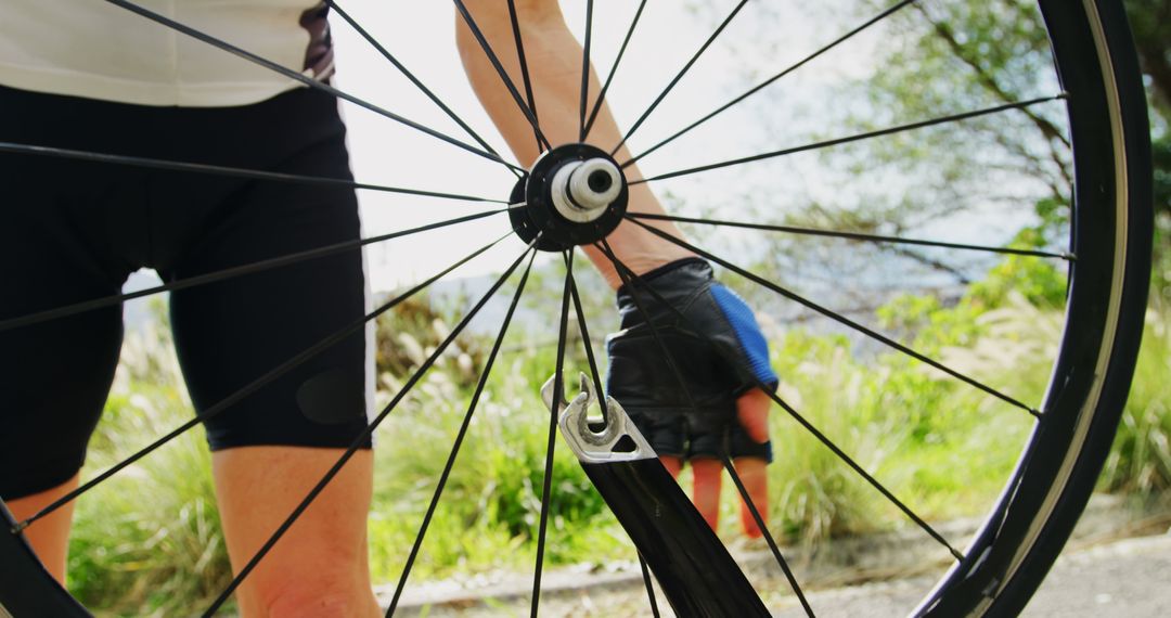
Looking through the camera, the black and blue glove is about 87.8 cm away.
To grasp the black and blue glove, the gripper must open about 10.6 cm.
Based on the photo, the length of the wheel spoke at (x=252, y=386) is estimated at 28.7 cm.
